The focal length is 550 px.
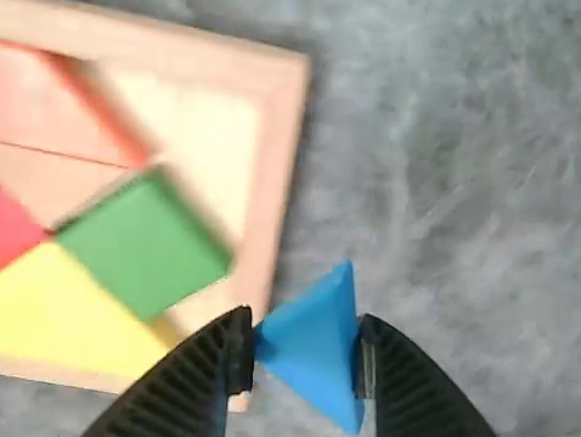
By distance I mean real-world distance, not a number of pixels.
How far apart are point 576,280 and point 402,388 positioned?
0.304 ft

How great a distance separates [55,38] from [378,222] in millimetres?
95

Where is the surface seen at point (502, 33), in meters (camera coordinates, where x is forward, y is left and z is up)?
(0.131, -0.051, 0.044)

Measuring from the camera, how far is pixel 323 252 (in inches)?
6.59

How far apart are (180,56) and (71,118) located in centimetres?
3.3

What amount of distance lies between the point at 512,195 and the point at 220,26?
90 mm

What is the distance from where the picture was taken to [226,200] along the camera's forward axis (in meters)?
0.158

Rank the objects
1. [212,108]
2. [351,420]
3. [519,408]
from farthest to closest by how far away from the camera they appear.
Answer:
[519,408], [212,108], [351,420]

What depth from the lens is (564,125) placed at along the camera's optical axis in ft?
0.463

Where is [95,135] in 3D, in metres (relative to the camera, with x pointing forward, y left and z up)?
(0.144, 0.049, 0.021)

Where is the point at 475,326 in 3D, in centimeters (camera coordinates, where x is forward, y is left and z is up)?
(17.7, -6.1, -3.6)

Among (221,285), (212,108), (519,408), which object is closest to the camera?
(212,108)

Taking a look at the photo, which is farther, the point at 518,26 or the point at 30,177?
the point at 30,177

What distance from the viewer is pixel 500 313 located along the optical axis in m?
0.174

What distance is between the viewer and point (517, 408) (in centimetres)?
19.4

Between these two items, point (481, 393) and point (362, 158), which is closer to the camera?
point (362, 158)

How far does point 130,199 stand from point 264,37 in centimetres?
5.5

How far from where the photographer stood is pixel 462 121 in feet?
0.469

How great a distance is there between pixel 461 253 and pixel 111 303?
0.108 m

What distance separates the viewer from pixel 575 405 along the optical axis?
19.0cm

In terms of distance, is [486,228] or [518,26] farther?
[486,228]

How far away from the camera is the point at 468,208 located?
155 millimetres

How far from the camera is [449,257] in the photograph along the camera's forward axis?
0.164m
